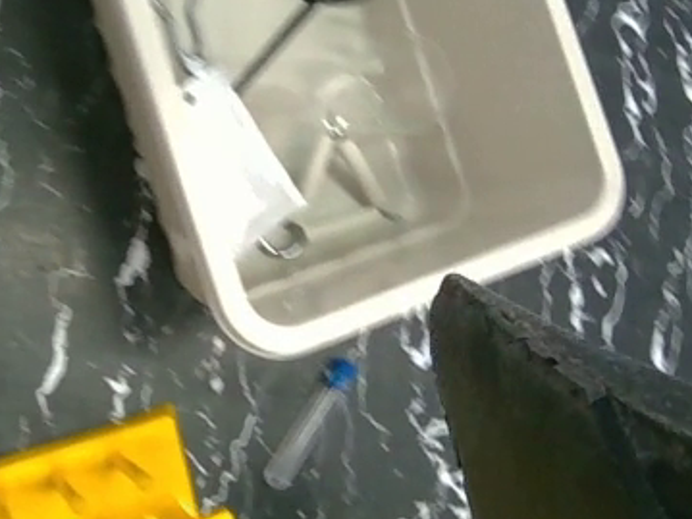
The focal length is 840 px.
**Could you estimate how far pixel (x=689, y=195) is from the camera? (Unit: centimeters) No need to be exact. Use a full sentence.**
The distance from the camera to pixel (x=689, y=195) is 65 centimeters.

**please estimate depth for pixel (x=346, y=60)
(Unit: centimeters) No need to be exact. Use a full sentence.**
The camera sees pixel (x=346, y=60) at a depth of 53 centimeters.

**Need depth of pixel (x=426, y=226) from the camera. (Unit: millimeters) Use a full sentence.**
From the lens, pixel (x=426, y=226) is about 520 millimeters away.

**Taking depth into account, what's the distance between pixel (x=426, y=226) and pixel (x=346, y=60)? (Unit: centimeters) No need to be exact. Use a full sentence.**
The distance from pixel (x=426, y=226) to pixel (x=346, y=60) is 11 centimeters.

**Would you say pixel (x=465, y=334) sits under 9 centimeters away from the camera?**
No.

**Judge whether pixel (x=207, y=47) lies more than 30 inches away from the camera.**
No.

